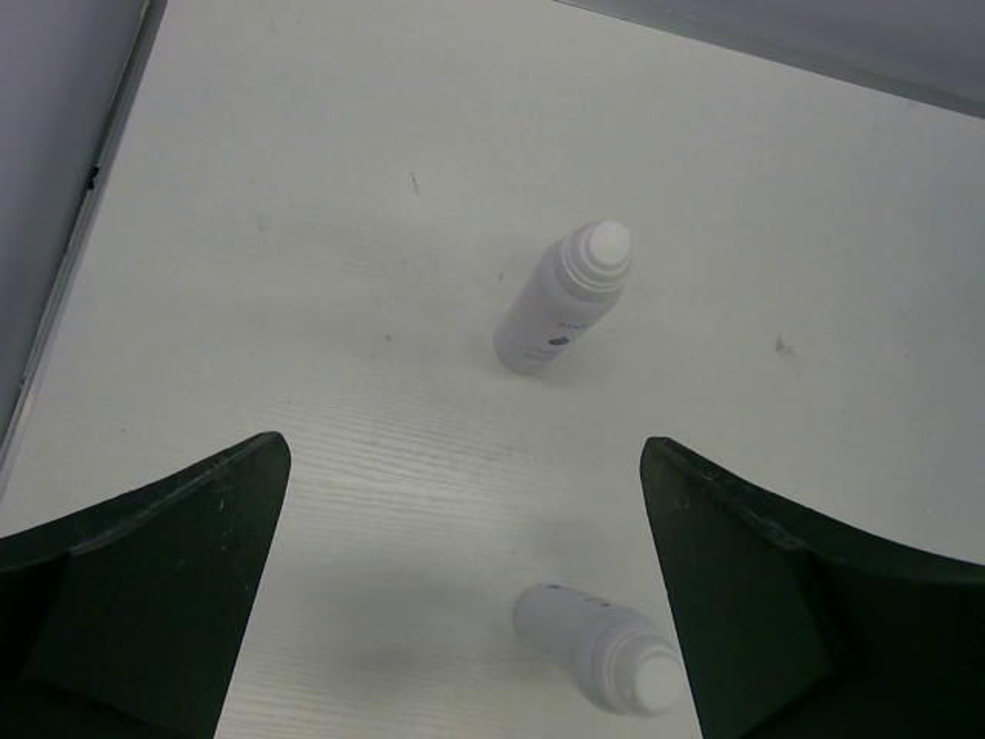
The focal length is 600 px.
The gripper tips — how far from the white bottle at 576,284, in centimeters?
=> 14.5 cm
